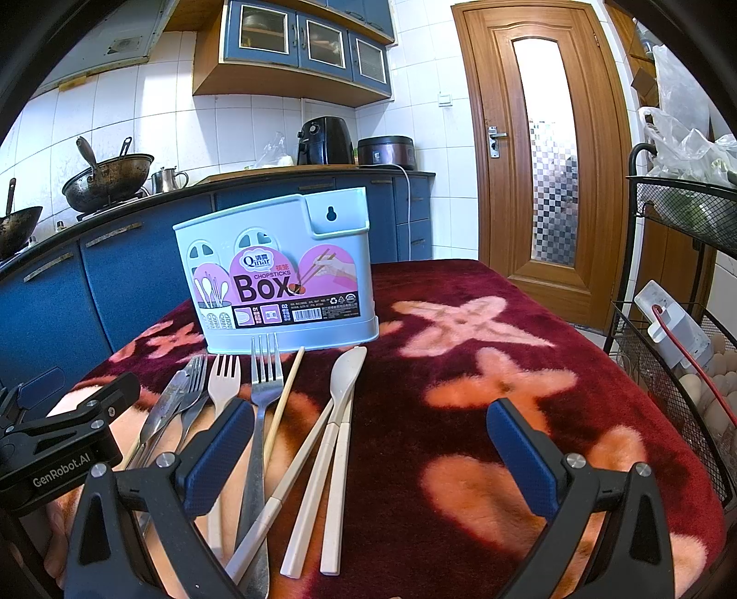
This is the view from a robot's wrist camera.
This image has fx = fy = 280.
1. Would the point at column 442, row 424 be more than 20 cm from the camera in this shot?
nope
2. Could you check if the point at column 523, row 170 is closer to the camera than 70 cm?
nope
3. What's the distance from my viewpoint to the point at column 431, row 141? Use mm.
1361 mm
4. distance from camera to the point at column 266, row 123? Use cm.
109.9 cm
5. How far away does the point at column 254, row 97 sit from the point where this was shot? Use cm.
99.4 cm
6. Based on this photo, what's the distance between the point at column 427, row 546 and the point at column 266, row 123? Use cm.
157.8 cm
